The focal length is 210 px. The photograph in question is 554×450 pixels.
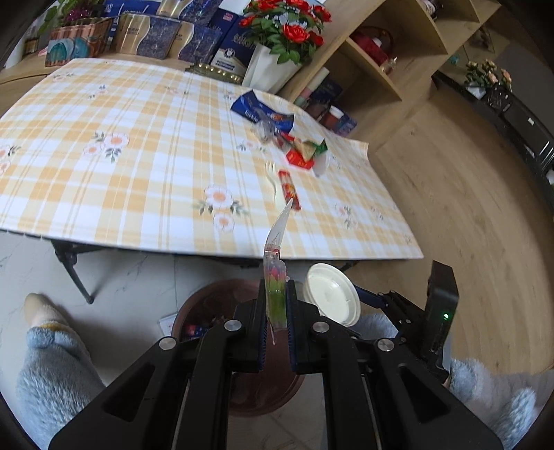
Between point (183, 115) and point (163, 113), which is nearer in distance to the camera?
point (163, 113)

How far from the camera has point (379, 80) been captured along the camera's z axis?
2.314 feet

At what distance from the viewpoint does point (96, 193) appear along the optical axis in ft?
0.539

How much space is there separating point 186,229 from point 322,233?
0.710ft

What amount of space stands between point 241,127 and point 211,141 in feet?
0.364

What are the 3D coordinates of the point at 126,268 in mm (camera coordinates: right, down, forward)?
(-472, 122, 548)

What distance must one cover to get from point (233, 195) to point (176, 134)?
0.469 ft

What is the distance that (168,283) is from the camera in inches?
24.08

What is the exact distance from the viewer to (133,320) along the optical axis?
48.0cm

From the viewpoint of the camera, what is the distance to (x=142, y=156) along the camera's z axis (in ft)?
0.736

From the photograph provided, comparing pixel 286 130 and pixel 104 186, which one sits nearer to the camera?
pixel 104 186

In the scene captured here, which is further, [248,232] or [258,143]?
[258,143]

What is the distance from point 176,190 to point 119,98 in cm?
25.5

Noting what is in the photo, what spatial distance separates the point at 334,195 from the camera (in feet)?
1.478

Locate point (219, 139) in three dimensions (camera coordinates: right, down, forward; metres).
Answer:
(-0.097, -0.156, 0.333)

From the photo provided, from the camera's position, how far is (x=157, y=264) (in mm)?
621

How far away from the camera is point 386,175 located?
88.1 cm

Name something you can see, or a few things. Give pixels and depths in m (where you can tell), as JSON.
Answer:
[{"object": "blue wrapper", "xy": [256, 109], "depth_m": 0.406}, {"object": "brown trash bin", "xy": [211, 304]}, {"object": "checked table", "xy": [138, 166], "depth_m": 0.215}, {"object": "candle blister pack", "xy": [275, 294], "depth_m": 0.112}, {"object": "white fork", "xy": [271, 180], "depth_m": 0.347}, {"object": "red packet", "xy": [289, 188], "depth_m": 0.344}]
